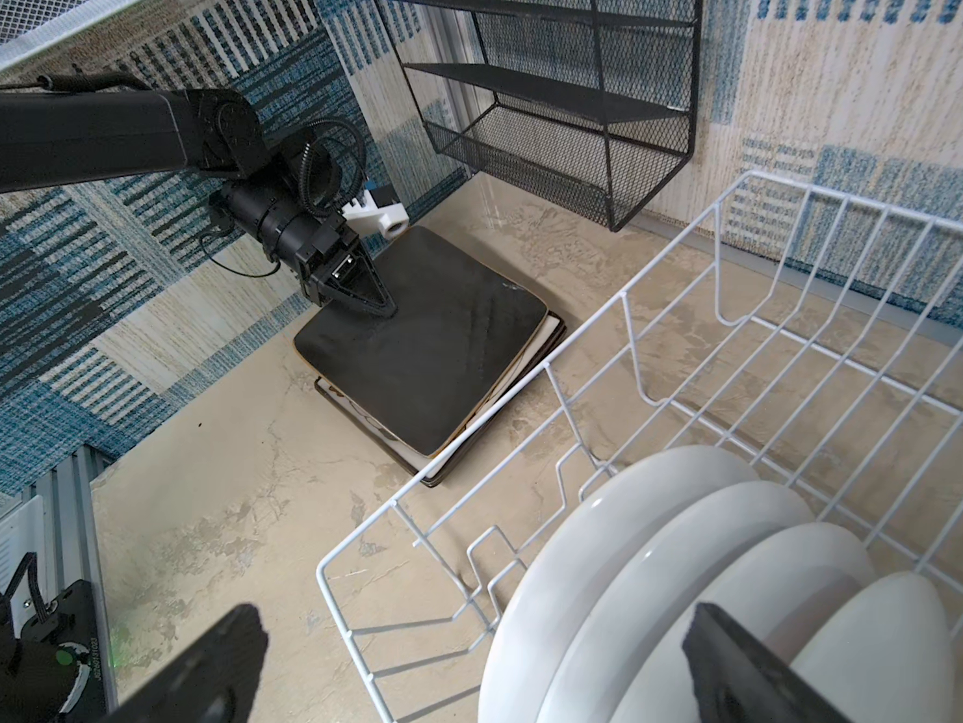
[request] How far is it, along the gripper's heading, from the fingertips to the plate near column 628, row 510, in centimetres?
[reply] 7.4
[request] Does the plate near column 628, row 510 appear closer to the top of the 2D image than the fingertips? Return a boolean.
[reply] True
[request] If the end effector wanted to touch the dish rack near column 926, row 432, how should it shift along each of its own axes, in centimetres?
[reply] 34.2 right, 9.0 down, 21.3 forward
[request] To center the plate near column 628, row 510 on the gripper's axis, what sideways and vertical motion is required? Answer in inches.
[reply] 2.5 right, 1.3 down
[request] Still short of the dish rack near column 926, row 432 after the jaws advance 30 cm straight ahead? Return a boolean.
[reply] False
